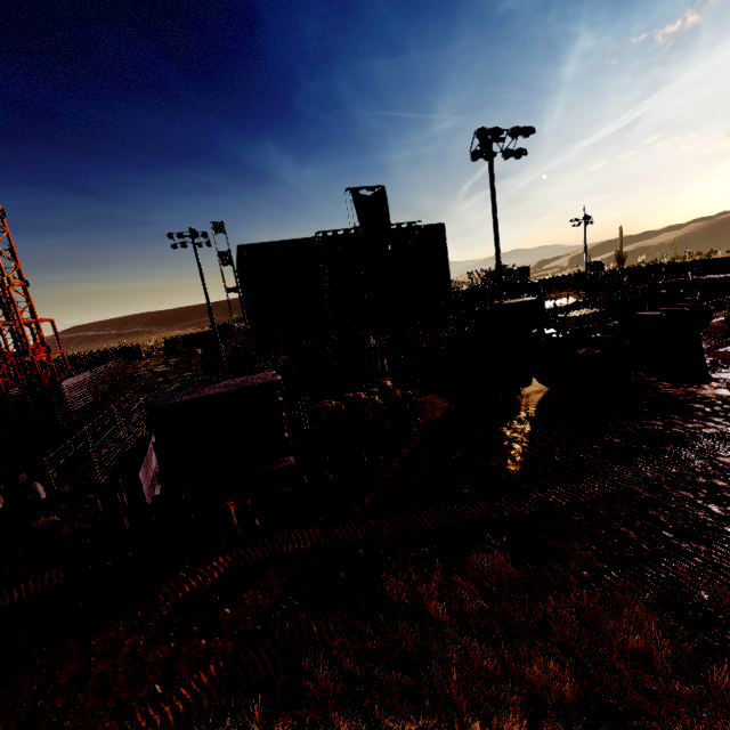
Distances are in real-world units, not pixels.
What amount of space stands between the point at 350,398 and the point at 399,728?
35.5ft

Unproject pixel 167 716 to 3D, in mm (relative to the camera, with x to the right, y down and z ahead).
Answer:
(-2851, 5069, 5258)

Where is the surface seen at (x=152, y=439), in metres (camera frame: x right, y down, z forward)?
(-7.68, 2.70, 13.18)

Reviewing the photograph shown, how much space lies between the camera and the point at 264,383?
1227 centimetres

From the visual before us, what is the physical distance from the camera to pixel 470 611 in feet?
20.0

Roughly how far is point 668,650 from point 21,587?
12781 mm

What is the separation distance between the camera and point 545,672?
4.98 metres

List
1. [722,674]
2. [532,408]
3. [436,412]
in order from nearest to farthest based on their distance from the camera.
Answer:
[722,674] → [532,408] → [436,412]

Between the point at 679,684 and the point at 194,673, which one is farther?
the point at 194,673

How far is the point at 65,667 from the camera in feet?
20.7

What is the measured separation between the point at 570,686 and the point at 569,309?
48.5m

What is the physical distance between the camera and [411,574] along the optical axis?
7148 millimetres

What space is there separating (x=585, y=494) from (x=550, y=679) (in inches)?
192

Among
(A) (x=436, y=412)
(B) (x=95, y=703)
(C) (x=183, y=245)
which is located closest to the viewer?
(B) (x=95, y=703)

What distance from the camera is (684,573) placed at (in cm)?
615

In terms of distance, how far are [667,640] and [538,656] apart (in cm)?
167

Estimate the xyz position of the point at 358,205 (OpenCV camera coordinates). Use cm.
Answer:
(-66, -1669, 3828)

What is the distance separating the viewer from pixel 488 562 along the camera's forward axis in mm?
6926

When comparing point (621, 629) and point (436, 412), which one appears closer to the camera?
point (621, 629)

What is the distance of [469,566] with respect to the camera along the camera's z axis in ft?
22.8

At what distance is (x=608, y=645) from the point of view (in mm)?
5281

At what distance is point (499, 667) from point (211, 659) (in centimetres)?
456

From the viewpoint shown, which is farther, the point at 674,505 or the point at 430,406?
the point at 430,406
